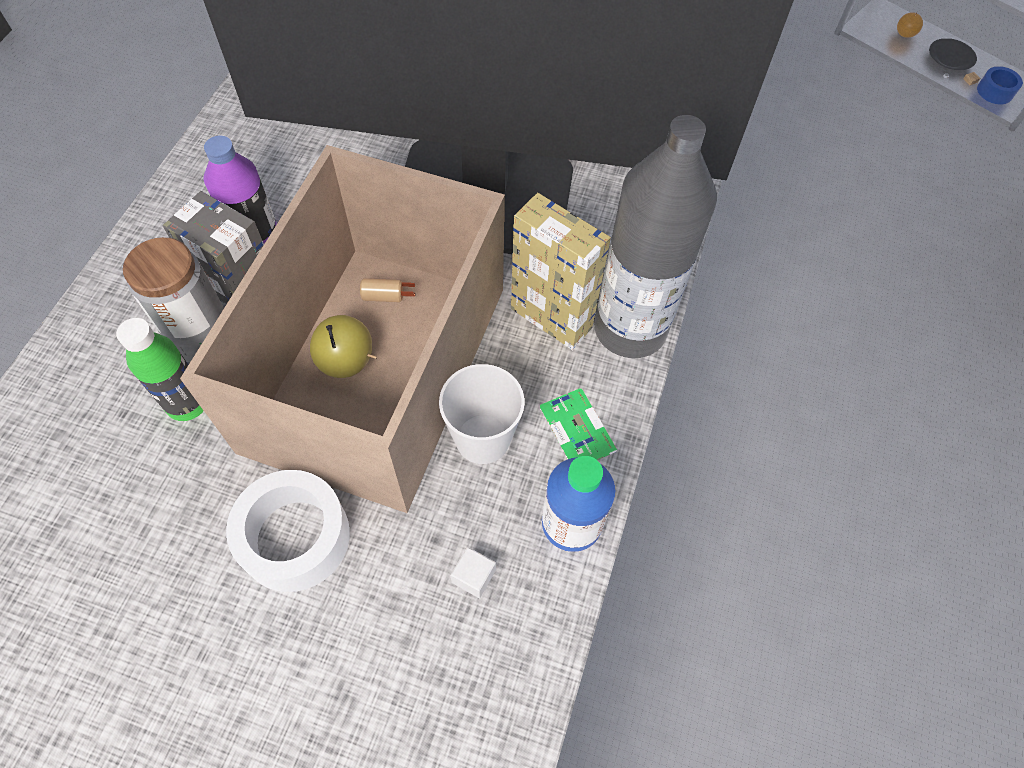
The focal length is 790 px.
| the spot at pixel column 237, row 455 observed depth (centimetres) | 84.6 |
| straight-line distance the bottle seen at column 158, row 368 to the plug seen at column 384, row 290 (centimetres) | 26.4 |
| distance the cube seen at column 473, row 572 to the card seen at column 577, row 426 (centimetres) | 20.6 |
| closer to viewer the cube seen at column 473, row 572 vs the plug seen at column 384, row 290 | cube |
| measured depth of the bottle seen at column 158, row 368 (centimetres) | 77.2 |
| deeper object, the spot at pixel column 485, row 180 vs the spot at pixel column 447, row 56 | spot at pixel column 485, row 180 |
